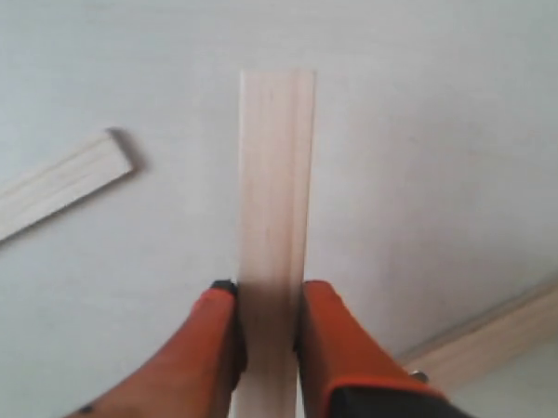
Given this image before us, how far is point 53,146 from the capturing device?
0.17 metres

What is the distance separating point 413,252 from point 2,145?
0.520ft

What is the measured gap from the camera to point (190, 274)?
178mm

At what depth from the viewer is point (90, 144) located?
16.4cm

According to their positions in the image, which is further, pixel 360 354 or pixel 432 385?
pixel 432 385

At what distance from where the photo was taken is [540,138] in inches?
6.85

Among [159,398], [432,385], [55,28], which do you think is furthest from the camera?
[432,385]

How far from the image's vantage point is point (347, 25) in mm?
164

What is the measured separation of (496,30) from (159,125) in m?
0.13

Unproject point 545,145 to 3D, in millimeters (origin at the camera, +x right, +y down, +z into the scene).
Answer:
(100, -24, 174)

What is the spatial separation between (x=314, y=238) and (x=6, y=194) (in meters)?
0.11

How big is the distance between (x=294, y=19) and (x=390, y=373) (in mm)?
131

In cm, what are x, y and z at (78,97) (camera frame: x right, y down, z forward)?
(-7.2, -4.1, 16.4)

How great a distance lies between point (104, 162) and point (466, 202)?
0.446 feet

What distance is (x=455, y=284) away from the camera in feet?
0.60

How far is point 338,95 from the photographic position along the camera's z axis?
0.17 m

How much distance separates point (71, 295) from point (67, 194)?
0.04m

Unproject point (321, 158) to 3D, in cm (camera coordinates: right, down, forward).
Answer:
(1.6, -1.9, 17.2)

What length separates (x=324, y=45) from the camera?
0.540 feet

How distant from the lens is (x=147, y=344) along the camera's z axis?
18.2 cm

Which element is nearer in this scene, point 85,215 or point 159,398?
point 159,398

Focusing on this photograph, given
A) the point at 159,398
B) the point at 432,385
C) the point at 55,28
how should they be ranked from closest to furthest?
the point at 159,398 → the point at 55,28 → the point at 432,385

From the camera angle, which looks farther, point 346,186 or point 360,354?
point 346,186
